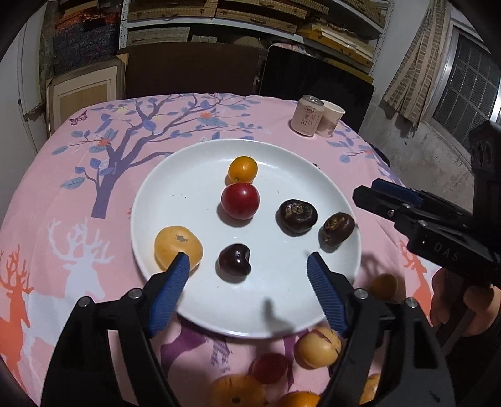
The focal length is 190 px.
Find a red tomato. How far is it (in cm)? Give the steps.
Position in the image: (239, 198)
Endpoints: (221, 201), (259, 201)
Apparent size = 259 - 221 = 38 px
Physical size ≈ 4.0 cm
Depth = focal length × physical size / apparent size = 190 × 4.0 / 38 = 20.0 cm
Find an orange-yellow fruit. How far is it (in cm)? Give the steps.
Position in the image: (242, 170)
Endpoints: (228, 169), (257, 169)
Apparent size = 257 - 228 = 29 px
Physical size ≈ 3.6 cm
Depth = focal length × physical size / apparent size = 190 × 3.6 / 29 = 23.6 cm
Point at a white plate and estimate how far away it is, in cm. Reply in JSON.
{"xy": [275, 301], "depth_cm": 16.3}
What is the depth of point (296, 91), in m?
1.104
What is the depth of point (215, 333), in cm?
13.7
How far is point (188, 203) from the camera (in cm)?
21.7
